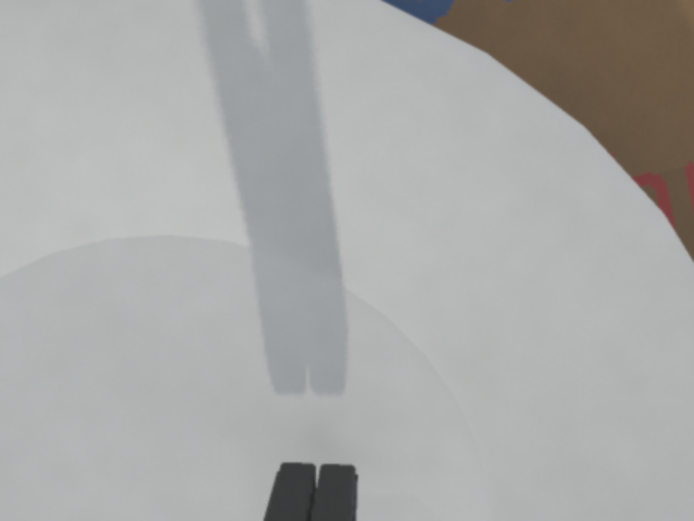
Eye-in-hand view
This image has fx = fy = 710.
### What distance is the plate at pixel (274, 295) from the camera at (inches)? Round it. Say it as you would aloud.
Five inches.

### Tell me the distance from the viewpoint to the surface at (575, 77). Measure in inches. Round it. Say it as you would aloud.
Five inches.

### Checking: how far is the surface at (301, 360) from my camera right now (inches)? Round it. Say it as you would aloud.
Five inches.

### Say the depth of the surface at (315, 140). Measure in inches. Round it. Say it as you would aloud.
Five inches.

